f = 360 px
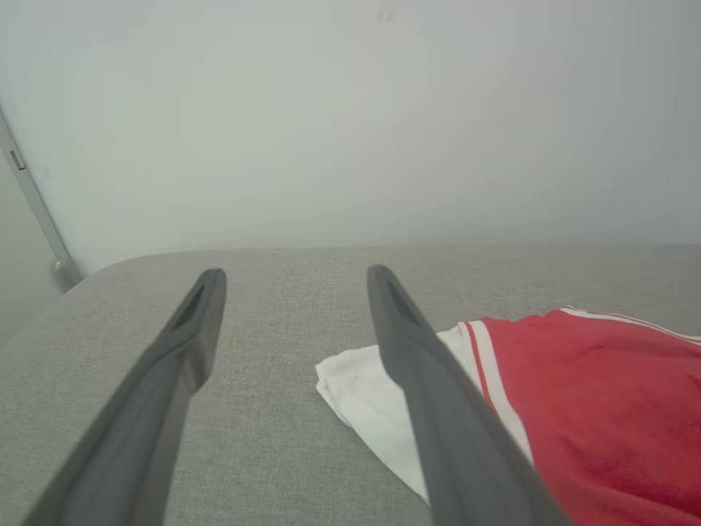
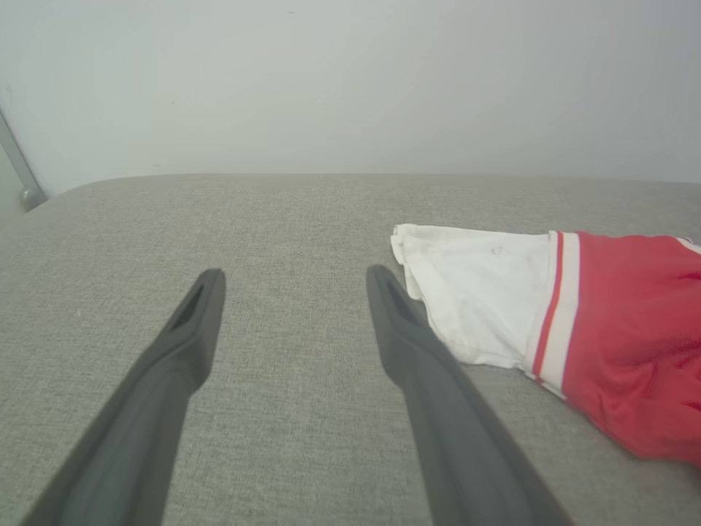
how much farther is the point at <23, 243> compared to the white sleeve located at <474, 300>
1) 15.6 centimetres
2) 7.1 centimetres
2
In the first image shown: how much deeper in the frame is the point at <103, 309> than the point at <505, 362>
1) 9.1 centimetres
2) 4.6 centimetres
1
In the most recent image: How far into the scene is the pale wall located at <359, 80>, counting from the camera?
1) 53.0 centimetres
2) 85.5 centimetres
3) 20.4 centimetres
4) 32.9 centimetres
1
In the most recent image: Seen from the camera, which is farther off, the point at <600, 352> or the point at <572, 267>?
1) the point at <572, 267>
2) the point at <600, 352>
1
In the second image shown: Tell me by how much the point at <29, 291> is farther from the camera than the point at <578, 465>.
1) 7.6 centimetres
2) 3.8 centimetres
1
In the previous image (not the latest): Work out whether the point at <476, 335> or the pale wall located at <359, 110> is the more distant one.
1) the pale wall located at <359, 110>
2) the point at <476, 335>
1
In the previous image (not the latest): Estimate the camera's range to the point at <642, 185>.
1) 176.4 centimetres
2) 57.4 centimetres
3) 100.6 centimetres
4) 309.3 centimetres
2
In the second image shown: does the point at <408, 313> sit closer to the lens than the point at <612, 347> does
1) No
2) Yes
2
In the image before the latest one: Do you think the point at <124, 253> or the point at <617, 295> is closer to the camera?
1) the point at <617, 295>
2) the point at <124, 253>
1
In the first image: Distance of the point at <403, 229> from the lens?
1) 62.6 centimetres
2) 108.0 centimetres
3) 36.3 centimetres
1
